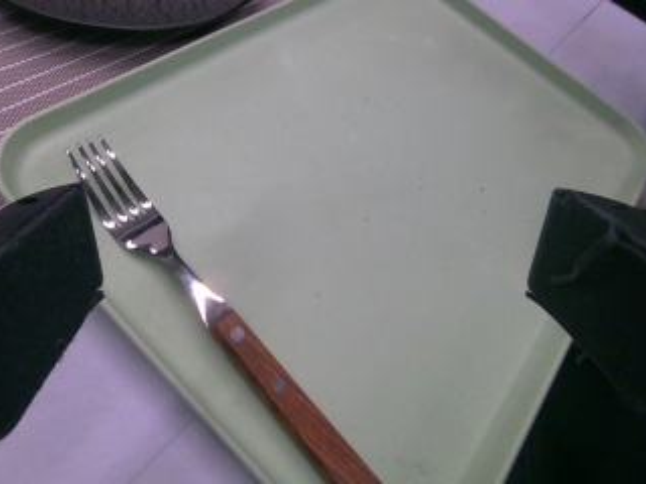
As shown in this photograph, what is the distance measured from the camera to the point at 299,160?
253 mm

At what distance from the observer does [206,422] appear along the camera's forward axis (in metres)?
0.165

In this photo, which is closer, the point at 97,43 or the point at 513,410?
the point at 513,410

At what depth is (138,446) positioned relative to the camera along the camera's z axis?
162 mm

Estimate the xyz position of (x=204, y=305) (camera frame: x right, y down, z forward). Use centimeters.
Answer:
(-5.2, 2.8, 19.1)

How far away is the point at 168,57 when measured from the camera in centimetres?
24.3

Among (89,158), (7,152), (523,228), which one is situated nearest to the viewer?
(7,152)

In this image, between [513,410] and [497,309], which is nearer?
[513,410]

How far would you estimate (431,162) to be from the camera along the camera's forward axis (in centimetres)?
28.6

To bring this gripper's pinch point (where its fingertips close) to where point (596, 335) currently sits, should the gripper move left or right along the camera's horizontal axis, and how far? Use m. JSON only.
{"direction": "right", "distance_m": 0.050}

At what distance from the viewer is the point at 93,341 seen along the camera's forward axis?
175 millimetres

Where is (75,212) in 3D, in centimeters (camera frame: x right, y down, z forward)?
(-4.5, -0.5, 7.6)

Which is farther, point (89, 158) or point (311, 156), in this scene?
point (311, 156)

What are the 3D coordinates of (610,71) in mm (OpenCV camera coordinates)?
(262, -156, 422)

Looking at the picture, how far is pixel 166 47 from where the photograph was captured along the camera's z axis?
266 mm

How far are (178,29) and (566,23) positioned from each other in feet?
1.239

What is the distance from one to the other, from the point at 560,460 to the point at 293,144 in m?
0.210

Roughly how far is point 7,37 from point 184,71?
10.0 cm

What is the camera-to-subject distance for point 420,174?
10.95 inches

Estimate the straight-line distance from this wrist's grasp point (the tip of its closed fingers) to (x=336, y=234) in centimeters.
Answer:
12.9

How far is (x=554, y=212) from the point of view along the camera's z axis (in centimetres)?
8.5

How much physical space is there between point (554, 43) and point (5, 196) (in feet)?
1.482

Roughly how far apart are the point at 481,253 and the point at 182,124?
186 mm

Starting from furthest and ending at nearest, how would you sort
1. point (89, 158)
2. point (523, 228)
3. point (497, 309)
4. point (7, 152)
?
1. point (523, 228)
2. point (497, 309)
3. point (89, 158)
4. point (7, 152)

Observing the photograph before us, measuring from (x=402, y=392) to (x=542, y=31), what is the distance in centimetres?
37.9

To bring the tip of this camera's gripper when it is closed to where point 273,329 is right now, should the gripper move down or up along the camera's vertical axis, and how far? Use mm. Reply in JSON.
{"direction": "down", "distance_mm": 45}

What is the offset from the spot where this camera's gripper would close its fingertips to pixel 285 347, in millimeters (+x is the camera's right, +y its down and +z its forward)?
(-12, 52, 89)
